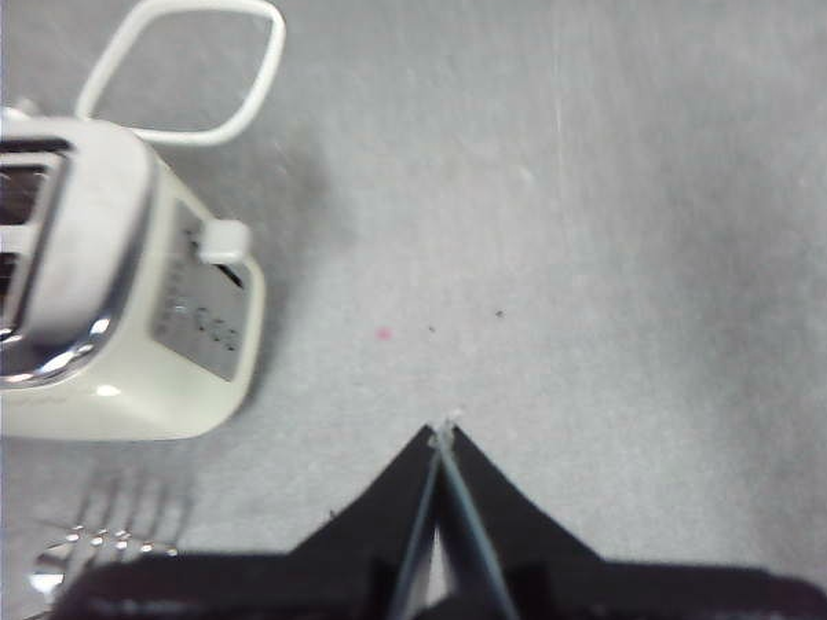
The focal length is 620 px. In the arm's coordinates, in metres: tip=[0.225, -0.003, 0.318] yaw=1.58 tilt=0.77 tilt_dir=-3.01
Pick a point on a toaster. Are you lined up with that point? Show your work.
Toaster: pixel (132, 292)
Going straight down, the gripper lands at: (499, 529)
Error right in the image ~ -0.173 m
Error up in the image ~ 0.101 m
Image right, in the arm's axes = (cos(yaw), sin(yaw)) = (cos(1.58), sin(1.58)) = (-0.009, 1.000)
Image up, in the arm's axes = (-sin(yaw), cos(yaw)) = (-1.000, -0.009)
Move = error right * image right + error up * image up = -0.173 * (-0.009, 1.000) + 0.101 * (-1.000, -0.009) = (-0.099, -0.174) m
Target = tip + move = (0.225, -0.003) + (-0.099, -0.174) = (0.126, -0.177) m
Length of the move = sqrt((-0.099)**2 + (-0.174)**2) = 0.200 m
Lined up (within 0.02 m)? 0.200 >= 0.02, so no
